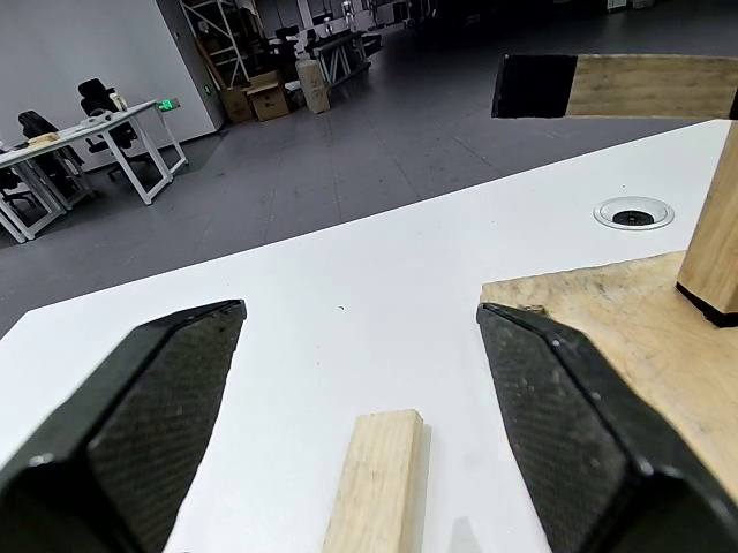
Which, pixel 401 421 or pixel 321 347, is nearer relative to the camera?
pixel 401 421

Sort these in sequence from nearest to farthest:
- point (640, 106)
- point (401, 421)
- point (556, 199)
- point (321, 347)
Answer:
point (640, 106) → point (401, 421) → point (321, 347) → point (556, 199)

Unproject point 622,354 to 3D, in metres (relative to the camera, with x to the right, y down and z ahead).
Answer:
(0.134, 0.032, 0.186)

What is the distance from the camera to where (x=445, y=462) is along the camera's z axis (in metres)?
0.193

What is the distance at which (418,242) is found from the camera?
0.359m

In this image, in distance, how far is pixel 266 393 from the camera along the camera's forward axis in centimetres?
25.8

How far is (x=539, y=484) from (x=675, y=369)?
160 millimetres

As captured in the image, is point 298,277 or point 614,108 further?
point 298,277

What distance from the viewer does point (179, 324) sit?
0.071 meters

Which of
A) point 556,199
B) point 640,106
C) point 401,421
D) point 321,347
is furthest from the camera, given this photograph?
point 556,199

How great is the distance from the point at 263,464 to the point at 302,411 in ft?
0.128

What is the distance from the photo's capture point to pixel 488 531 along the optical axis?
16.5 cm

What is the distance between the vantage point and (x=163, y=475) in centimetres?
6.1

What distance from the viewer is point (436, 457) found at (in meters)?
0.196

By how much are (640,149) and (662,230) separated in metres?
0.164

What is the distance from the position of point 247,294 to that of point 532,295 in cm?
26.8

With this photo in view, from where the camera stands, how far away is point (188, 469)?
2.74 inches

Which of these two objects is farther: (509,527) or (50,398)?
(50,398)

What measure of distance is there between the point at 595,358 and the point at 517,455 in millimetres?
28

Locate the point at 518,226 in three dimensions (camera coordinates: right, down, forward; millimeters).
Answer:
(145, -67, 340)

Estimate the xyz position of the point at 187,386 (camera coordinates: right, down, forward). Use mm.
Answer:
(-36, 18, 70)

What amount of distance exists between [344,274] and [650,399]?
25.1 cm

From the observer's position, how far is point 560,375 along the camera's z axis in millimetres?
61
